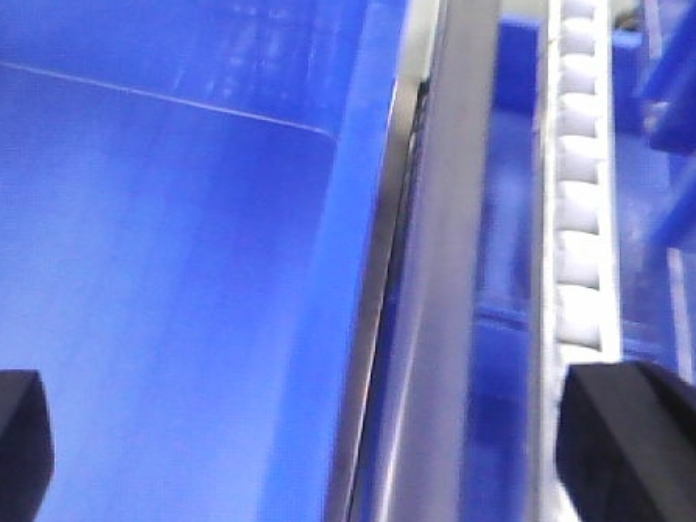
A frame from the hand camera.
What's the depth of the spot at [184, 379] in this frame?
about 359 mm

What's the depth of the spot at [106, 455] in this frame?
about 336 mm

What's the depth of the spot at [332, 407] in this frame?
about 216 mm

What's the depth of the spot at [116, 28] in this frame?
about 407 mm

